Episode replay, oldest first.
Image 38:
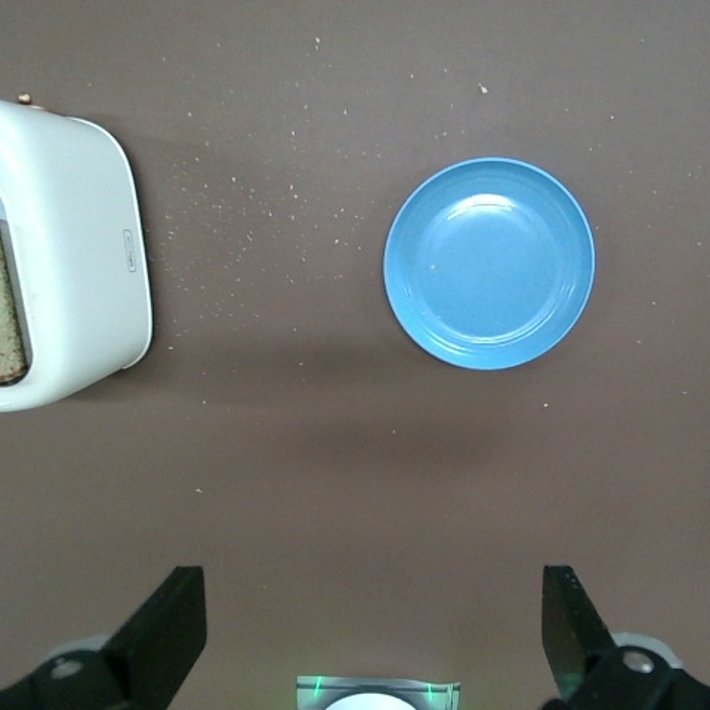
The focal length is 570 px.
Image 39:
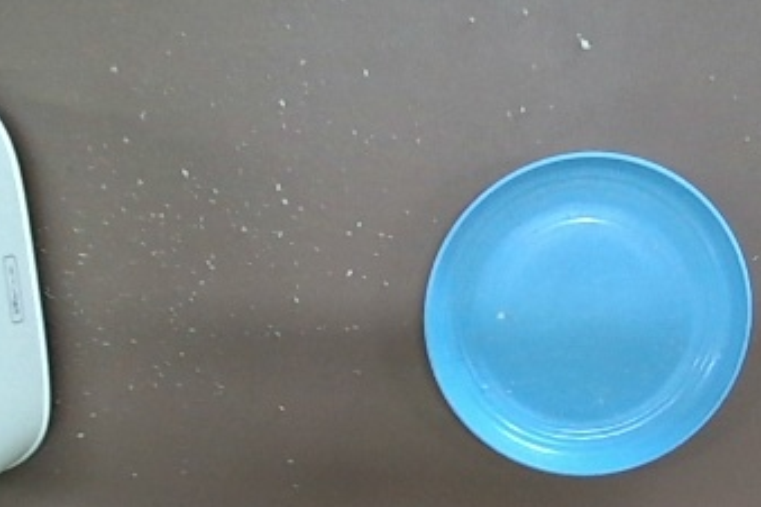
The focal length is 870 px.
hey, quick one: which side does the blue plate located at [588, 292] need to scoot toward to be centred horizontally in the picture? left
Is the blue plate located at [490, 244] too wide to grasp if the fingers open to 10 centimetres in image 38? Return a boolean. true
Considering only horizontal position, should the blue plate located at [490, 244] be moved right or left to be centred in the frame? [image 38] left
